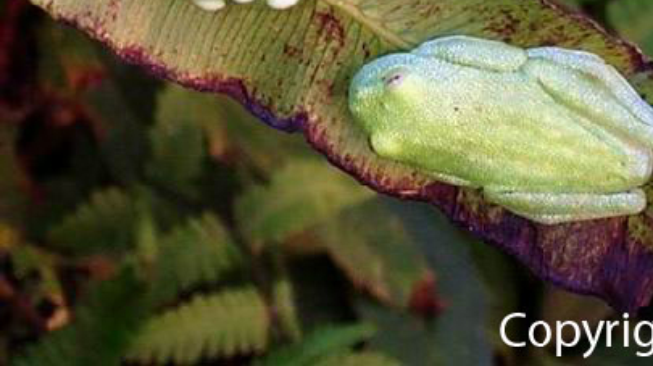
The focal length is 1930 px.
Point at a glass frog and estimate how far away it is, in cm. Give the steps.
Location: (513, 126)
Opposite edges: (352, 84), (652, 158)
Span in pixels = √((652 - 352)² + (158 - 84)²) = 309 px
Actual span ≈ 2.4 cm
Distance = focal length · actual span / span in pixels = 1930 · 2.4 / 309 = 15.0 cm
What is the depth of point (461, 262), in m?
0.20
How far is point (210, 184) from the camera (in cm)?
20.9
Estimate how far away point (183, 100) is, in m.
0.20
